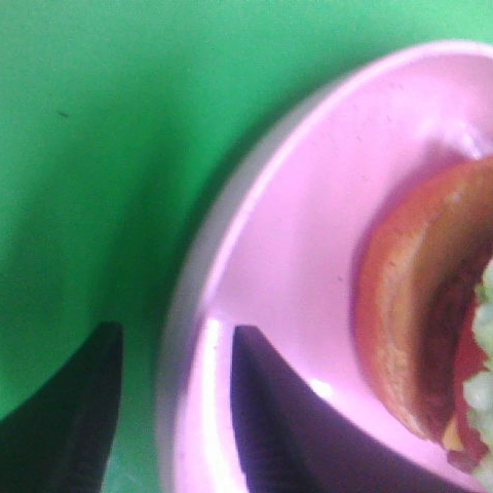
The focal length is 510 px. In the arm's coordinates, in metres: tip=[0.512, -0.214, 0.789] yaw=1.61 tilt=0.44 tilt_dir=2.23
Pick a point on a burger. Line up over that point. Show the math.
Burger: at (429, 309)
Spot straight below the gripper: (161, 341)
Offset right in the picture: about 0.075 m
Offset up in the picture: about 0.005 m
Picture right, in the arm's axes = (cos(yaw), sin(yaw)) = (cos(1.61), sin(1.61)) = (-0.039, 0.999)
Picture up, in the arm's axes = (-sin(yaw), cos(yaw)) = (-0.999, -0.039)
Move = offset right * picture right + offset up * picture up = 0.075 * (-0.039, 0.999) + 0.005 * (-0.999, -0.039) = (-0.008, 0.075) m
Goal = tip + move = (0.512, -0.214) + (-0.008, 0.075) = (0.504, -0.139) m
Distance to move = sqrt((-0.008)^2 + 0.075^2) = 0.075 m
Lined up to begin with (within 0.02 m)? 0.075 >= 0.02, so no
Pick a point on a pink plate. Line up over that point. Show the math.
Pink plate: at (316, 205)
Spot straight below the gripper: (161, 341)
Offset right in the picture: about 0.044 m
Offset up in the picture: about 0.034 m
Picture right, in the arm's axes = (cos(yaw), sin(yaw)) = (cos(1.61), sin(1.61)) = (-0.039, 0.999)
Picture up, in the arm's axes = (-sin(yaw), cos(yaw)) = (-0.999, -0.039)
Move = offset right * picture right + offset up * picture up = 0.044 * (-0.039, 0.999) + 0.034 * (-0.999, -0.039) = (-0.036, 0.043) m
Goal = tip + move = (0.512, -0.214) + (-0.036, 0.043) = (0.476, -0.171) m
Distance to move = sqrt((-0.036)^2 + 0.043^2) = 0.056 m
Lined up to begin with (within 0.02 m)? 0.056 >= 0.02, so no
